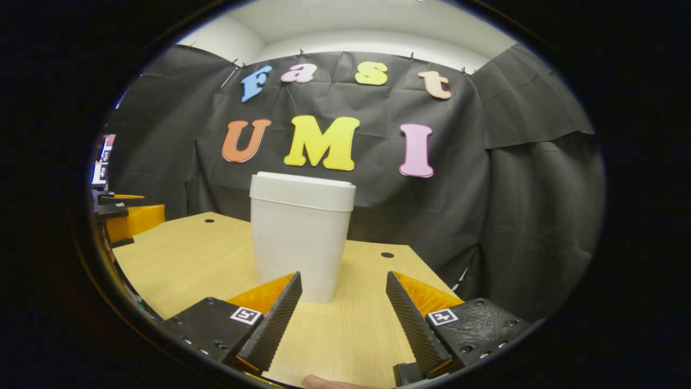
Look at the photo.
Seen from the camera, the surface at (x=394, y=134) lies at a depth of seventy-six centimetres.
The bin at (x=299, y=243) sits twenty-nine centimetres from the camera.
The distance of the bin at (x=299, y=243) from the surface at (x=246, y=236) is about forty-seven centimetres.
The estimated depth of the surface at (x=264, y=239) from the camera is twenty-nine centimetres.
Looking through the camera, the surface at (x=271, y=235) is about twenty-nine centimetres away.
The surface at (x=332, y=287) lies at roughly thirty-two centimetres from the camera.
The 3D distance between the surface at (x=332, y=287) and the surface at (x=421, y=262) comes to forty-three centimetres.
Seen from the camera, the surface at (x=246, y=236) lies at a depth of sixty-one centimetres.
